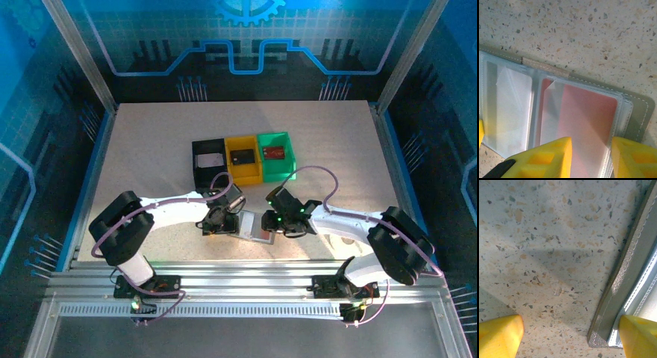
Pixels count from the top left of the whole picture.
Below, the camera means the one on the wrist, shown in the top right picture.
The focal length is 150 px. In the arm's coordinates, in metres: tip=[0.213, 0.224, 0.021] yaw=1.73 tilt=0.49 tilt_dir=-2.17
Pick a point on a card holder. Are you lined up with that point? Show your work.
Card holder: pixel (639, 115)
Spot straight below the gripper: (595, 139)
Error right in the image ≈ 0.027 m
Error up in the image ≈ 0.019 m
Image right, in the arm's axes = (cos(yaw), sin(yaw)) = (cos(1.73), sin(1.73)) = (-0.159, 0.987)
Image up, in the arm's axes = (-sin(yaw), cos(yaw)) = (-0.987, -0.159)
Move = error right · image right + error up · image up = 0.027 · (-0.159, 0.987) + 0.019 · (-0.987, -0.159) = (-0.023, 0.024) m
New position = tip + move = (0.213, 0.224) + (-0.023, 0.024) = (0.190, 0.248) m
Distance to move = √((-0.023)² + 0.024²) = 0.033 m
Lined up (within 0.02 m)? 0.033 ≥ 0.02, so no
